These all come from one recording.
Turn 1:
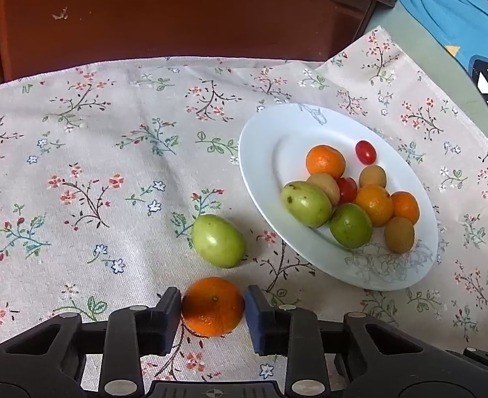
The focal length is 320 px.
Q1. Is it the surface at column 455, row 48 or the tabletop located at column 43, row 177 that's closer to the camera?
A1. tabletop located at column 43, row 177

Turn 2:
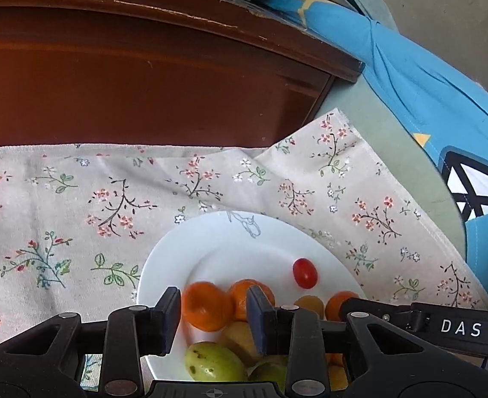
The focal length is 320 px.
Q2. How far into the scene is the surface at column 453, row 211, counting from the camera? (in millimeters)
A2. 268

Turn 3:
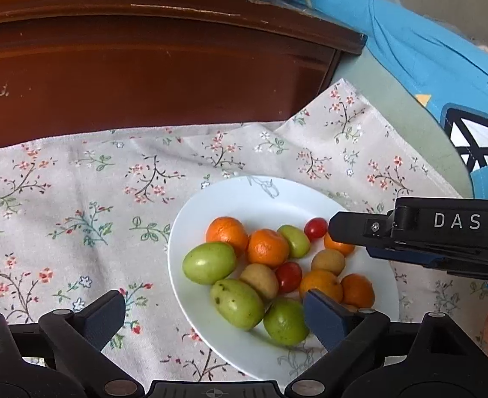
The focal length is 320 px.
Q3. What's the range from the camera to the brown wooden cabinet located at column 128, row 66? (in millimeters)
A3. 265

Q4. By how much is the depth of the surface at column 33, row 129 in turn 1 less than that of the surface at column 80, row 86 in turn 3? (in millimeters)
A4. 38

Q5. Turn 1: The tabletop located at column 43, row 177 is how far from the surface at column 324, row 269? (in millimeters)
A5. 204

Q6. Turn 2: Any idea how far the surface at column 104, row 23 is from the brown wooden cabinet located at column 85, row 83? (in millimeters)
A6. 52

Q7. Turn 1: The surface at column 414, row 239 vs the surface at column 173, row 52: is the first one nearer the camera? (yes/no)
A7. yes

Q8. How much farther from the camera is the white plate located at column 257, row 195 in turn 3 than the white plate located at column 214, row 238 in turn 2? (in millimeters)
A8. 50

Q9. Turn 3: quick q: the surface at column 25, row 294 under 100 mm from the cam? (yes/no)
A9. no

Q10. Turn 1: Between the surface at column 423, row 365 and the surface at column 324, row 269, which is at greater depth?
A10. surface at column 324, row 269

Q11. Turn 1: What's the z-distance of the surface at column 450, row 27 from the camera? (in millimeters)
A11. 288

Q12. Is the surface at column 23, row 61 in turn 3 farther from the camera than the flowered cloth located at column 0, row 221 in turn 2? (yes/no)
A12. yes

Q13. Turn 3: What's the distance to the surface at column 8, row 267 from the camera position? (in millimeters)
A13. 181

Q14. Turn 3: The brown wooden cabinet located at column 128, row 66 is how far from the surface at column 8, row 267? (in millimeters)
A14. 202

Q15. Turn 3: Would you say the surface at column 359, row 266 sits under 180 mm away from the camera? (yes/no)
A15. no

